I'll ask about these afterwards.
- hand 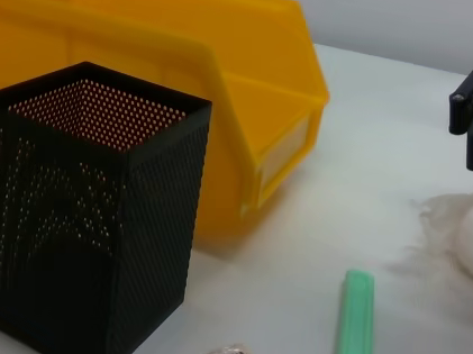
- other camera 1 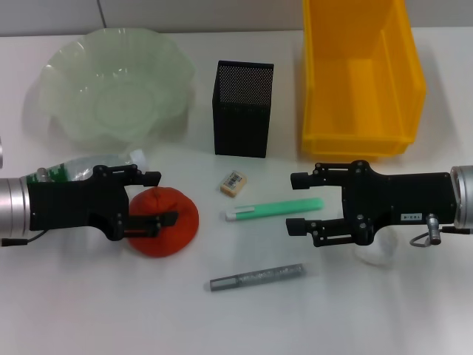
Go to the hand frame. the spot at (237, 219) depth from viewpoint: 38 centimetres
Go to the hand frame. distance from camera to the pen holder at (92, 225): 26 centimetres
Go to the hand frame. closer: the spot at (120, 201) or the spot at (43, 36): The spot at (120, 201)
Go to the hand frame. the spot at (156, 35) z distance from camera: 35 centimetres
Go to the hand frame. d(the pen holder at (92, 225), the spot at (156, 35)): 13 centimetres
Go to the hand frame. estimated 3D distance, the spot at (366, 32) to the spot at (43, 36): 54 centimetres
